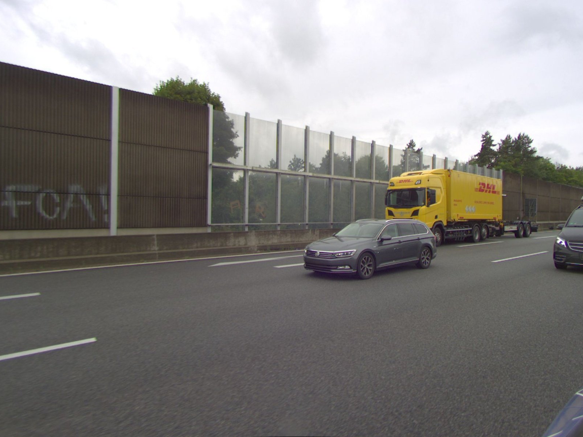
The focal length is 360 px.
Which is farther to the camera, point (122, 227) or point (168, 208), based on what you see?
point (168, 208)

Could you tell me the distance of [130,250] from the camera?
505 inches

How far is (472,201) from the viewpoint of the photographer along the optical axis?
20841 mm

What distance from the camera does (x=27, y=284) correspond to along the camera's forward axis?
8.38 meters

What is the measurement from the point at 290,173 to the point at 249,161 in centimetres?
284

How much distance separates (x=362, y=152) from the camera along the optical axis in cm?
2335

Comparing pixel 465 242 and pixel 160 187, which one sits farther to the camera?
pixel 465 242

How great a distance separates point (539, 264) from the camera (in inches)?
428

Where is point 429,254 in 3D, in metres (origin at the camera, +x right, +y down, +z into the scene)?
(4.13, 1.05, 10.78)

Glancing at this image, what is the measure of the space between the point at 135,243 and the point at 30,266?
121 inches

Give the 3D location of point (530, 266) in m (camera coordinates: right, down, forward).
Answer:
(7.11, 1.36, 10.64)

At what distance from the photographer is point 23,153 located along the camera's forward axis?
1210cm

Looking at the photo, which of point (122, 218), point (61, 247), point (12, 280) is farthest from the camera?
point (122, 218)

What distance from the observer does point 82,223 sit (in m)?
13.2

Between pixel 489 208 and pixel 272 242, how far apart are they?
14.7 m

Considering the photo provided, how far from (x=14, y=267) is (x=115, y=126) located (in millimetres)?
5935

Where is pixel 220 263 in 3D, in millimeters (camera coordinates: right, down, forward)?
(-2347, 1423, 12031)

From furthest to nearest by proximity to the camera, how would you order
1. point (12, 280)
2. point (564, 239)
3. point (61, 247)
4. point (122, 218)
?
point (122, 218) > point (61, 247) > point (564, 239) > point (12, 280)

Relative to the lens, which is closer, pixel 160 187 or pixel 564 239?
pixel 564 239

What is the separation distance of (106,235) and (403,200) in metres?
14.8

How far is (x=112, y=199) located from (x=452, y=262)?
40.7ft

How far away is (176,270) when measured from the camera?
10.4 m

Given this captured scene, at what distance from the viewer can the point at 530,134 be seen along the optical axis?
76.5 m
